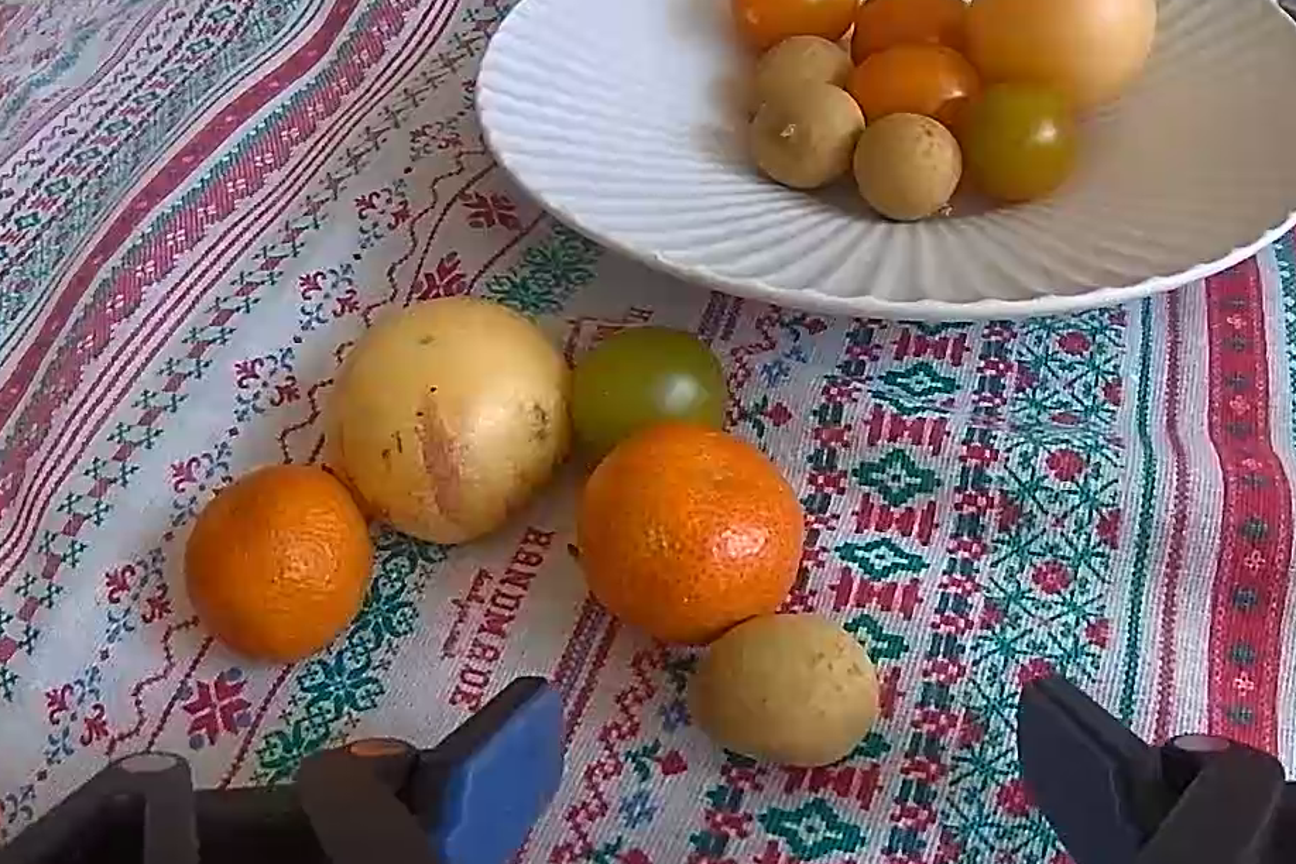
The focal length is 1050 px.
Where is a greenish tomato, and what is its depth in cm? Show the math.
Position in the image: (637, 376)
Opposite edges: (572, 401), (720, 367)
Size in pixels = sqrt((720 - 572)^2 + (401 - 367)^2) = 152 px
Physical size ≈ 2.9 cm
Distance = focal length * physical size / size in pixels = 1050 * 2.9 / 152 = 20.0 cm
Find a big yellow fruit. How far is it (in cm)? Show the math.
Position in the image: (448, 414)
Opposite edges: (361, 502), (536, 327)
Size in pixels = sqrt((536 - 361)^2 + (502 - 327)^2) = 247 px
Physical size ≈ 4.6 cm
Distance = focal length * physical size / size in pixels = 1050 * 4.6 / 247 = 19.6 cm
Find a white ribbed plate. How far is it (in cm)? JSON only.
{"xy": [613, 95], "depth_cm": 25.4}
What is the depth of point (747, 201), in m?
0.236
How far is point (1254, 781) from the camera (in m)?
0.089
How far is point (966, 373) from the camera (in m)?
0.219
